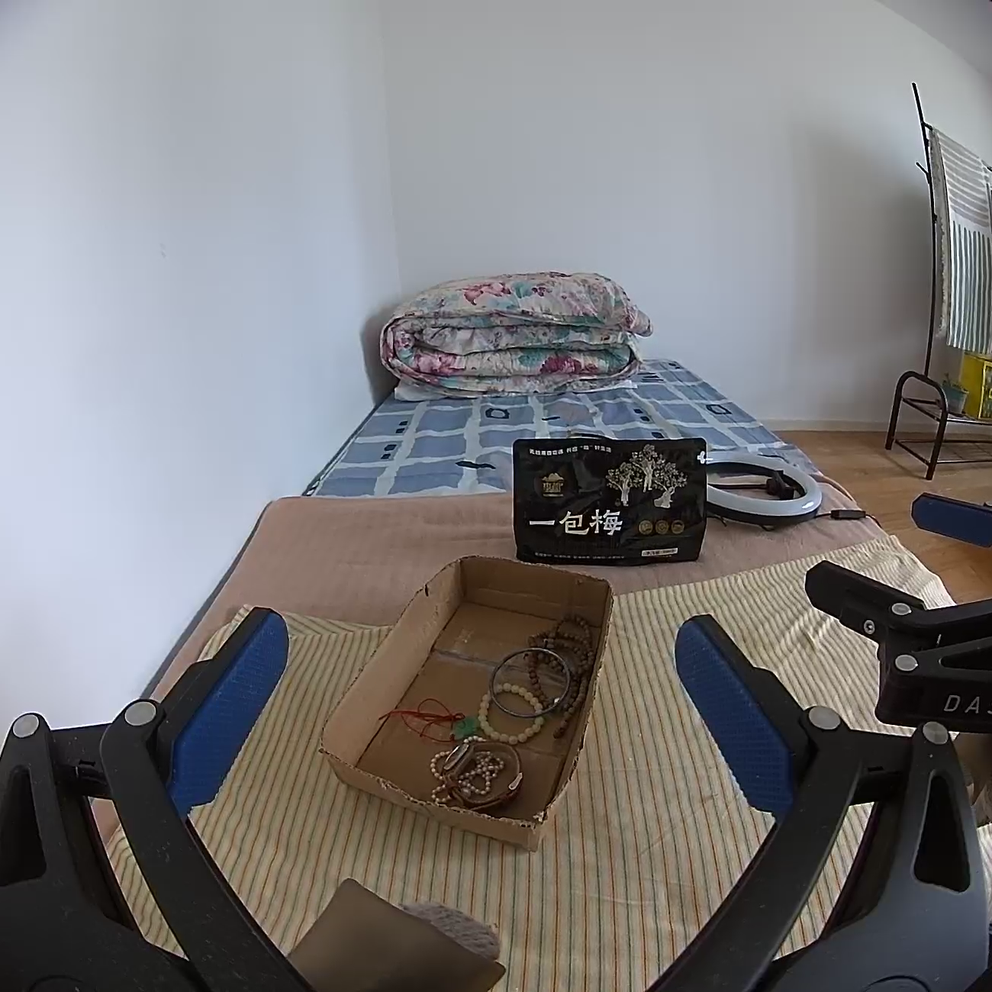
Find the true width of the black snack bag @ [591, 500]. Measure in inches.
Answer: Approx. 5.9 inches.
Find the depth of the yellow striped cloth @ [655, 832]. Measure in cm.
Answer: Approx. 25.0 centimetres.
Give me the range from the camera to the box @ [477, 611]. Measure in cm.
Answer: Approx. 48.6 centimetres.
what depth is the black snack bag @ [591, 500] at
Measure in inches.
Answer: Approx. 21.5 inches.
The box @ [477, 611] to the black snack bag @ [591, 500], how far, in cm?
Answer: Approx. 18.7 centimetres.
